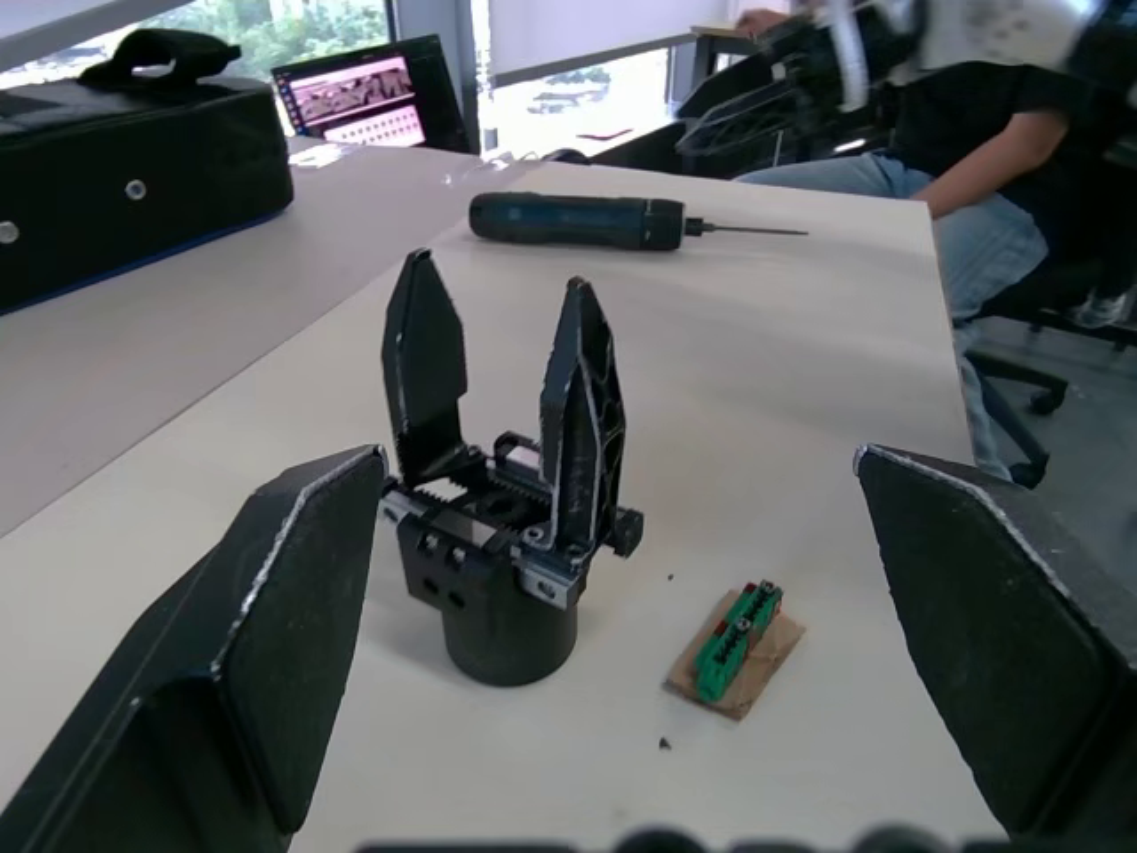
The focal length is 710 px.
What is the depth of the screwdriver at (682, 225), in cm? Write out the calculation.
Real size ≈ 27.1 cm
Opposite edges: (469, 215), (804, 232)
Apparent size = √((804 − 469)² + (232 − 215)²) = 335 px
Depth = focal length × real size / apparent size = 710 × 27.1 / 335 = 57.4 cm
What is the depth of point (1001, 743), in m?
0.07
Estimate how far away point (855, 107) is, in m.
0.38
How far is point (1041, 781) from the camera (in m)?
0.07
